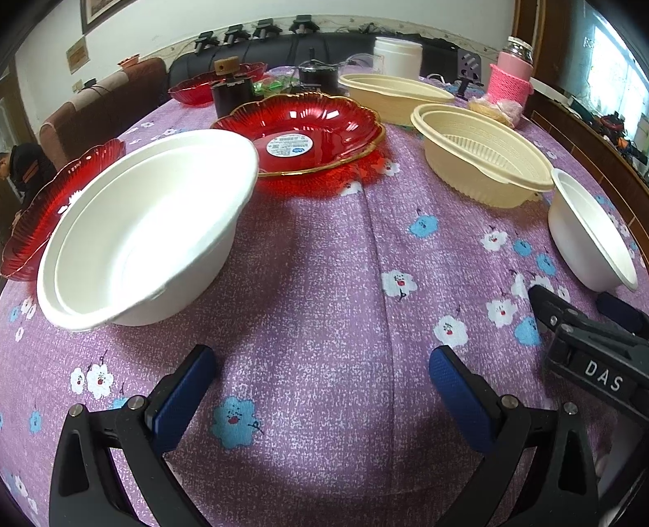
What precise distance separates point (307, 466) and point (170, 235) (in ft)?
0.482

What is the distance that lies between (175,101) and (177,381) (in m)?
0.593

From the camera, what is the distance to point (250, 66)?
40.4 cm

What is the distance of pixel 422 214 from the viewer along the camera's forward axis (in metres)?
0.167

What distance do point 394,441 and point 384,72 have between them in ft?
1.535

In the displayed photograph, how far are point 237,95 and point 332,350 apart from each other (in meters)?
0.313

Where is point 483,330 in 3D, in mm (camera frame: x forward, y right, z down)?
(114, 86, 35)

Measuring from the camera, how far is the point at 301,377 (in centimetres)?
10.3

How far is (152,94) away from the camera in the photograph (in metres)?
1.052

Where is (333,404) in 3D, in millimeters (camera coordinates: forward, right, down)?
(96, 4, 60)

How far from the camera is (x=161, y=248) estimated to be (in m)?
0.132

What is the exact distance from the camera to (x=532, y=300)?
0.122m

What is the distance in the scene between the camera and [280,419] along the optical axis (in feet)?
0.300

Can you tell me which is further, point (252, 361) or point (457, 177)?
point (457, 177)

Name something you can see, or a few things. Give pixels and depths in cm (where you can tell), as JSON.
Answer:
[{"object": "red glass plate", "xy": [300, 133]}, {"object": "dark bottle", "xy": [232, 94], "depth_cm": 25.2}, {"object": "cream bowl", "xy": [481, 161], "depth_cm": 13.3}]

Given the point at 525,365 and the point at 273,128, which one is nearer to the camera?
the point at 525,365

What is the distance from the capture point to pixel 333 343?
0.371 feet

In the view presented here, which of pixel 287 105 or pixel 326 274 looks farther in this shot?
pixel 287 105
